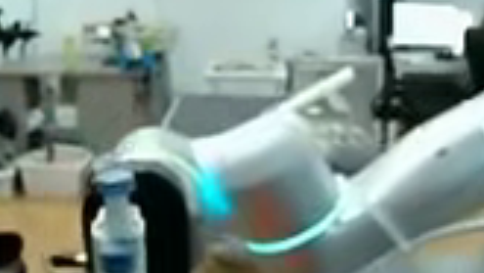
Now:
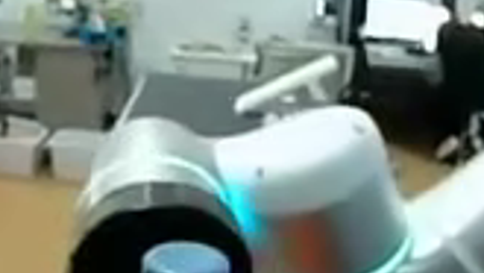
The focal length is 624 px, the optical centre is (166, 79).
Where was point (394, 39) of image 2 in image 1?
[423, 46]
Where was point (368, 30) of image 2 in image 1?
[396, 39]
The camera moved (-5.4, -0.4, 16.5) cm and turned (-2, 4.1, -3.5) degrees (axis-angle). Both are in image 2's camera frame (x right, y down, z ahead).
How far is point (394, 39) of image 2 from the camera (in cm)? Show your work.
Same point in image 1: (423, 46)
Lens distortion: too large to triangulate
Depth ≈ 473.0 cm
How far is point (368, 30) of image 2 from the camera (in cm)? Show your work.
Same point in image 1: (396, 39)
Lens distortion: too large to triangulate
Depth ≈ 470.9 cm
